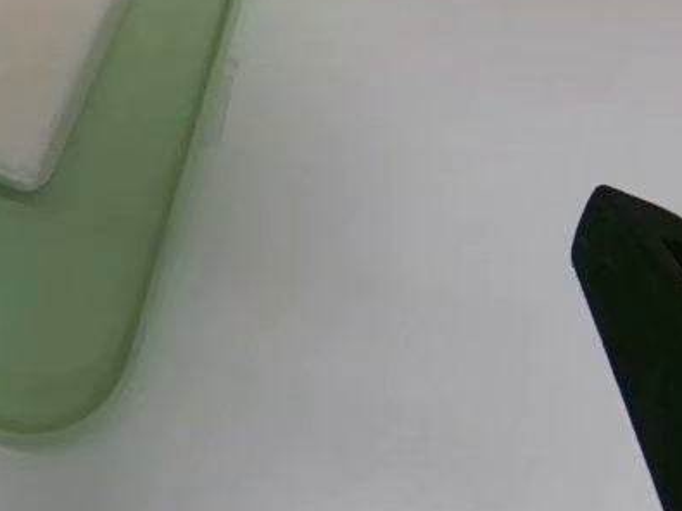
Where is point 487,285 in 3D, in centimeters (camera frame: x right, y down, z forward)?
(4.2, 1.0, 36.7)

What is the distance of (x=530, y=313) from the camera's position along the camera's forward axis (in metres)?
0.366

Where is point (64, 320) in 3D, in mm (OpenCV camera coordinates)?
(-89, 21, 355)

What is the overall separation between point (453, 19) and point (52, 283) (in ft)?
0.510

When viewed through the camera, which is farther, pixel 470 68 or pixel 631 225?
pixel 470 68

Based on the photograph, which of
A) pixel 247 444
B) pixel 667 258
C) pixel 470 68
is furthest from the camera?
pixel 470 68

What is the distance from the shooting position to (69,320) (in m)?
0.355

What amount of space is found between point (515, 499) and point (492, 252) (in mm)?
75

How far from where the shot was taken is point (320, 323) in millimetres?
361

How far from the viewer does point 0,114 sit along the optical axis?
341mm

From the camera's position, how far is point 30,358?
13.84 inches

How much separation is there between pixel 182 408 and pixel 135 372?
0.019 metres

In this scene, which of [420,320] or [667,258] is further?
[420,320]

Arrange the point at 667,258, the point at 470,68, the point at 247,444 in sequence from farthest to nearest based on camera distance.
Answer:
the point at 470,68 → the point at 247,444 → the point at 667,258

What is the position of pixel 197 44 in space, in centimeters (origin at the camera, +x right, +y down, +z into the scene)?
(-4.8, -7.1, 37.7)

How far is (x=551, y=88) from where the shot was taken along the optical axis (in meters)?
0.381

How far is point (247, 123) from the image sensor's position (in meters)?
0.373

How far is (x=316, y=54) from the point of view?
379 mm

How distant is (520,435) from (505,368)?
20mm

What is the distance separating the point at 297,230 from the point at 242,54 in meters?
0.063

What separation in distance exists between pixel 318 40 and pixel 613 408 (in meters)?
0.146

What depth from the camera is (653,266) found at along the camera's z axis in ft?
0.362
